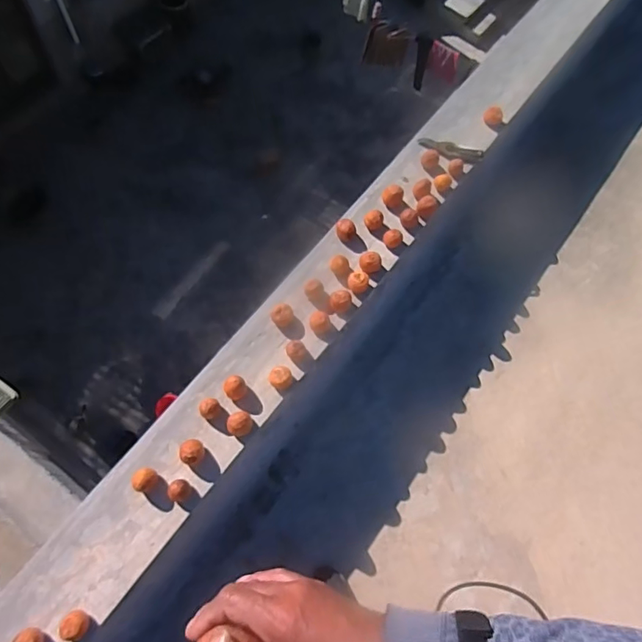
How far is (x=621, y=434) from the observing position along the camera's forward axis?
156.0 centimetres

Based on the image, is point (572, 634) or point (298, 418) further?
point (298, 418)

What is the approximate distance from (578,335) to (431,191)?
0.741 m

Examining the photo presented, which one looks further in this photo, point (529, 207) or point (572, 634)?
point (529, 207)

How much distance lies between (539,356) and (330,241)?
0.824 meters

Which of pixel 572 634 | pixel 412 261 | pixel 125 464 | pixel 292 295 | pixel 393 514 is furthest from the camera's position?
pixel 412 261

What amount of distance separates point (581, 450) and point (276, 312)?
41.97 inches

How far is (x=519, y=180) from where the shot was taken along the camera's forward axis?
181.1 centimetres

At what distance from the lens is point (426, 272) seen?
5.364ft

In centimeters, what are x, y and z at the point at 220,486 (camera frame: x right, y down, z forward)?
(-27.8, 45.5, 134.1)

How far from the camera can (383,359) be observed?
1.521m

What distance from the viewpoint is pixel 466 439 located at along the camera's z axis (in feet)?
4.842

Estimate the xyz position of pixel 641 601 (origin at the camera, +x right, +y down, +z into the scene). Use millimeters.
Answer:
(898, 786, 1365)

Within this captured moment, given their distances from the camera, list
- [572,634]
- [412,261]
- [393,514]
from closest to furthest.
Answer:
[572,634] < [393,514] < [412,261]

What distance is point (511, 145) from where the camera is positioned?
1.770 metres

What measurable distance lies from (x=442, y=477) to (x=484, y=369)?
14.60 inches

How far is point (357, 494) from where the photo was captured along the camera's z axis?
1.408 m

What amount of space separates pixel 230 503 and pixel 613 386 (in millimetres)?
1266

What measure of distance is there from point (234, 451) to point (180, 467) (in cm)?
12.1

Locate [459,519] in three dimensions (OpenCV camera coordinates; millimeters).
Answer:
(399, 571, 1398)

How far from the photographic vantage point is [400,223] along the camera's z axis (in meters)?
1.341

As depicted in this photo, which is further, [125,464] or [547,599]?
[547,599]

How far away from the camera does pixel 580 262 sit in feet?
5.661
